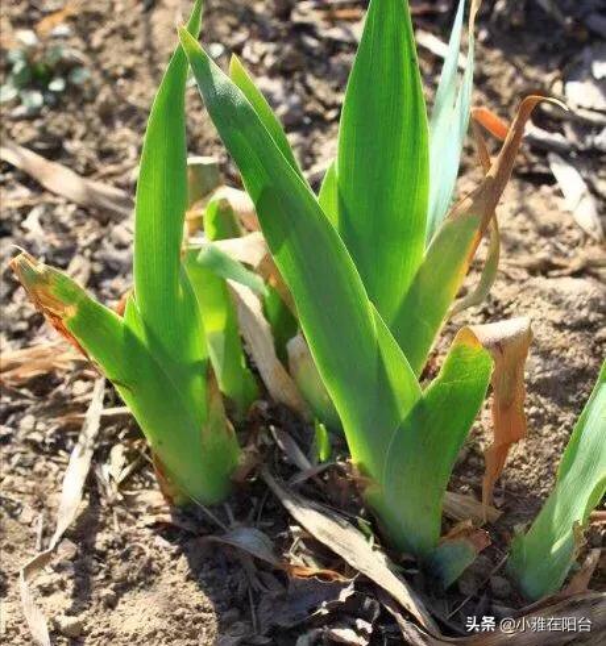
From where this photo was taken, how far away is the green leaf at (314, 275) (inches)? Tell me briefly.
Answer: About 25.5 inches.
